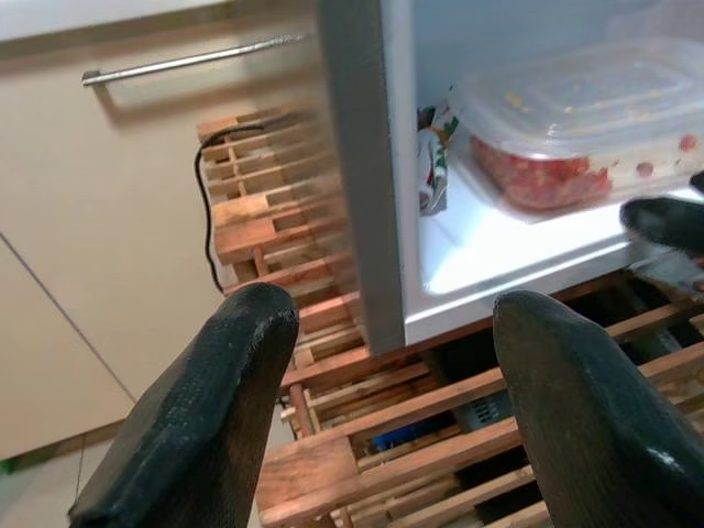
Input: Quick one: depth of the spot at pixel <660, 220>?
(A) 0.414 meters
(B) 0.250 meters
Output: B
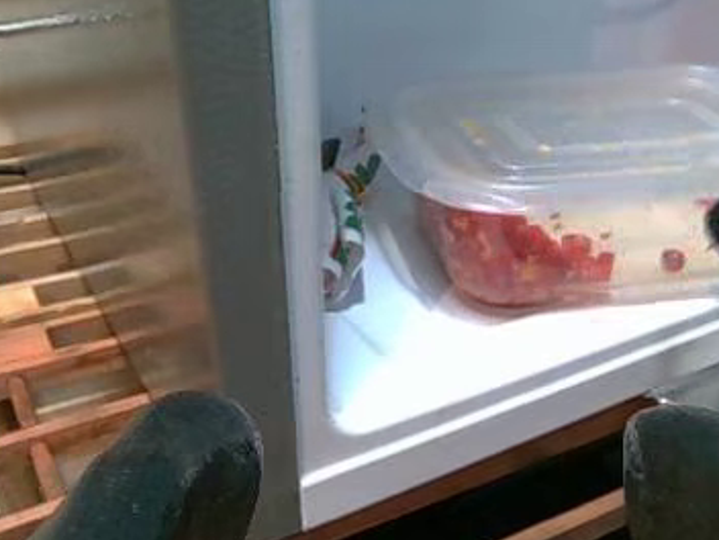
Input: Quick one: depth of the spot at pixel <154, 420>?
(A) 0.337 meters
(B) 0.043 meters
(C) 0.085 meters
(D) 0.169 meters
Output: C
